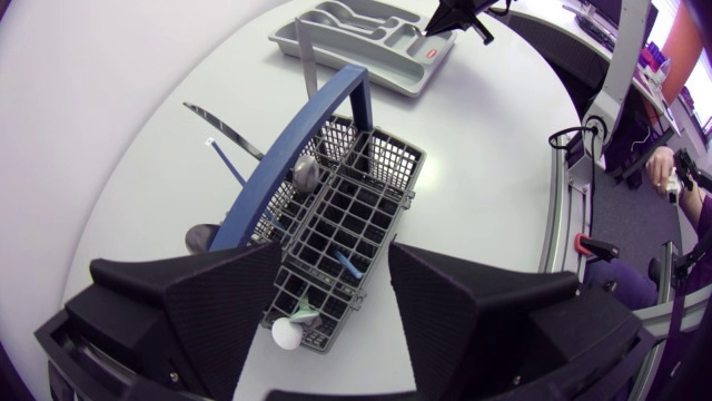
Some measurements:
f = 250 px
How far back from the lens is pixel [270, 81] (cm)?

49.0 cm

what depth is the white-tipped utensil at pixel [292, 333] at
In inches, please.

6.3 in

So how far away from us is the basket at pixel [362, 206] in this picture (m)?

0.233 m

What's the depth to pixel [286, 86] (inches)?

18.8 in

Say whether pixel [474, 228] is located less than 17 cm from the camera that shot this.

no

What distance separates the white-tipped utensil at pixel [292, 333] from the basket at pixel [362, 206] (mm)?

128 mm

